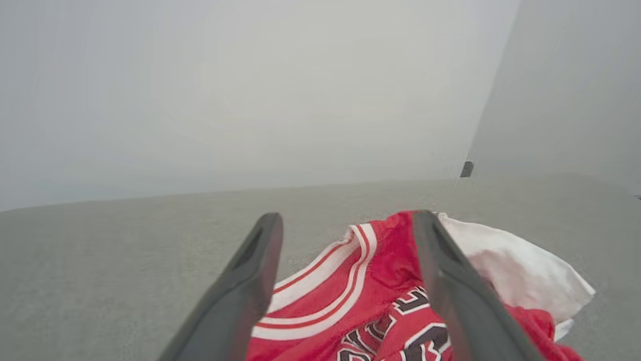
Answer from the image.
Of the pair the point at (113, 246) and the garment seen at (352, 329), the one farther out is the point at (113, 246).
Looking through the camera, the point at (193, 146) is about 607 millimetres away.
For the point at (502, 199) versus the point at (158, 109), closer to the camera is the point at (502, 199).
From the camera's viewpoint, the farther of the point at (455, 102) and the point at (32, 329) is the point at (455, 102).
